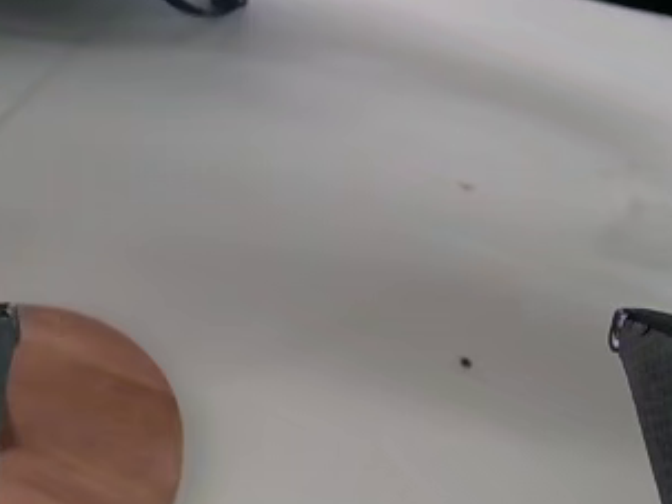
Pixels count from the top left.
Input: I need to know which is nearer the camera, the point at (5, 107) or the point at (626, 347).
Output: point at (626, 347)
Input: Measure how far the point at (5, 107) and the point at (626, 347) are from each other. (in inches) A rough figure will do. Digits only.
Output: 17
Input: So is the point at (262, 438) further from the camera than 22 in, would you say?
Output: no
